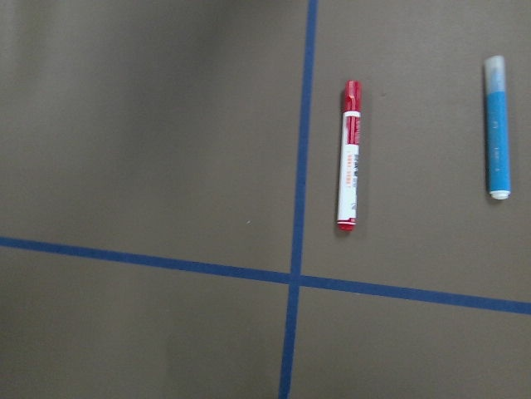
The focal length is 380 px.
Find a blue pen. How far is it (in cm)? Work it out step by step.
Pixel: (494, 64)
Endpoints: (495, 56), (500, 198)
Span in the image = √((500 - 495)² + (198 - 56)²) = 142 px
Actual span ≈ 13.5 cm
Depth = focal length · actual span / span in the image = 380 · 13.5 / 142 = 36.1 cm
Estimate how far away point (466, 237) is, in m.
0.343
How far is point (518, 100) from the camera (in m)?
0.356
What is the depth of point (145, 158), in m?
0.392
